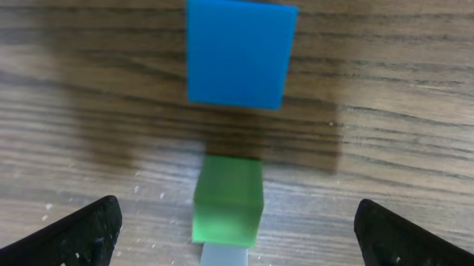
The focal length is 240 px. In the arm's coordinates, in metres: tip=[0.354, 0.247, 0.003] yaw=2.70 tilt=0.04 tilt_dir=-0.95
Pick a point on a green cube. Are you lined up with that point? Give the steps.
Green cube: pixel (227, 199)
Where the gripper would land: (236, 210)
Offset right in the picture ≈ -0.003 m
Offset up in the picture ≈ 0.012 m
Picture right, in the arm's axes = (cos(yaw), sin(yaw)) = (cos(2.70), sin(2.70)) = (-0.904, 0.427)
Picture up, in the arm's axes = (-sin(yaw), cos(yaw)) = (-0.427, -0.904)
Move = offset right * picture right + offset up * picture up = -0.003 * (-0.904, 0.427) + 0.012 * (-0.427, -0.904) = (-0.002, -0.012) m
Target = tip + move = (0.354, 0.247) + (-0.002, -0.012) = (0.352, 0.235) m
Length of the move = sqrt((-0.002)^2 + (-0.012)^2) = 0.012 m
Lined up (within 0.02 m)? 0.012 < 0.02, so yes
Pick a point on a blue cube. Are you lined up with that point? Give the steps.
Blue cube: pixel (241, 51)
Where the gripper would land: (236, 210)
Offset right in the picture ≈ 0.000 m
Offset up in the picture ≈ 0.063 m
Picture right, in the arm's axes = (cos(yaw), sin(yaw)) = (cos(2.70), sin(2.70)) = (-0.904, 0.427)
Picture up, in the arm's axes = (-sin(yaw), cos(yaw)) = (-0.427, -0.904)
Move = offset right * picture right + offset up * picture up = 0.000 * (-0.904, 0.427) + 0.063 * (-0.427, -0.904) = (-0.027, -0.057) m
Target = tip + move = (0.354, 0.247) + (-0.027, -0.057) = (0.327, 0.190) m
Length of the move = sqrt((-0.027)^2 + (-0.057)^2) = 0.063 m
Lined up (within 0.02 m)? 0.063 >= 0.02, so no
